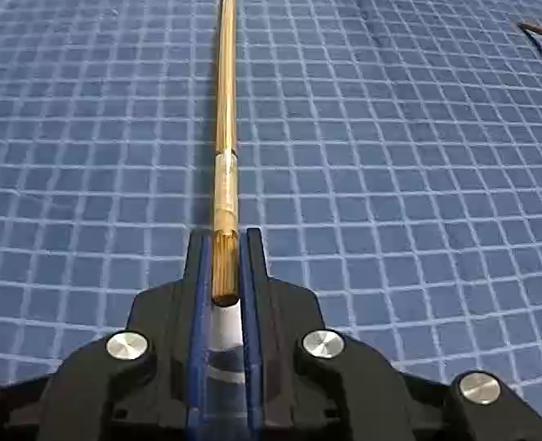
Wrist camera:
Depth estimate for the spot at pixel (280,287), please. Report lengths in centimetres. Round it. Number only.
10
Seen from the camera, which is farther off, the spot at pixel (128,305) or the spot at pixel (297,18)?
spot at pixel (297,18)
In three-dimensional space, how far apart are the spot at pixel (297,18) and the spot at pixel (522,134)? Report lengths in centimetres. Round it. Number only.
13
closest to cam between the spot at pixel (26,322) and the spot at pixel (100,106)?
spot at pixel (26,322)
